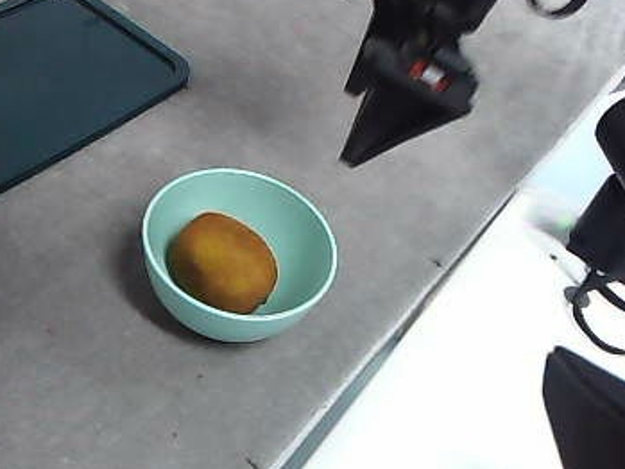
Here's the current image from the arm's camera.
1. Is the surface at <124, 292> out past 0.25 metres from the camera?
Yes.
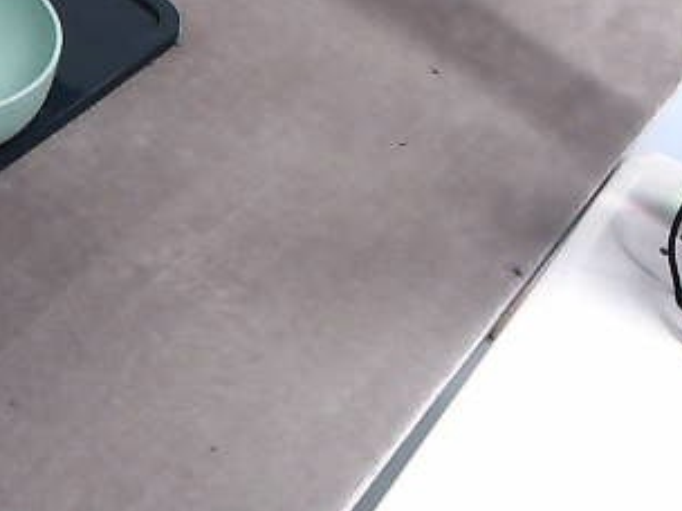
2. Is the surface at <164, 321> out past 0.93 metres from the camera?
No.
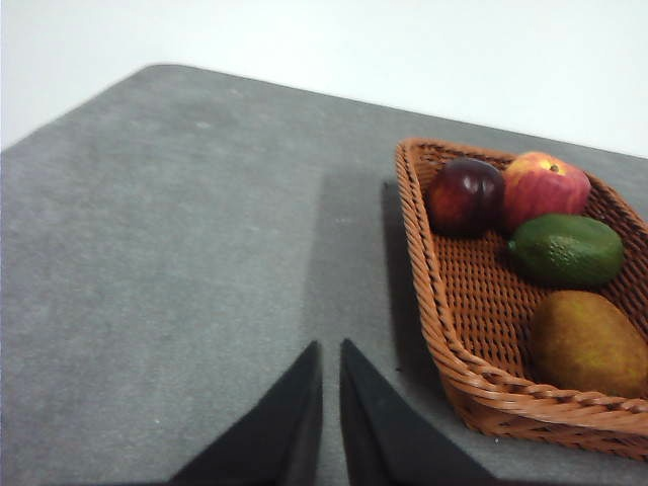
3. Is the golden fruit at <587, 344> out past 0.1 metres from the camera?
Yes.
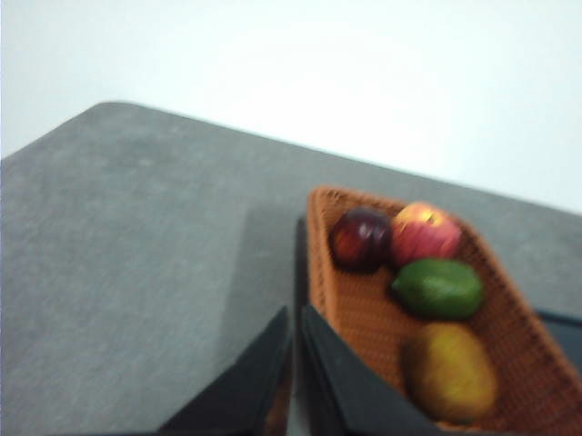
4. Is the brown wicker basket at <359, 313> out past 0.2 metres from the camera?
Yes.
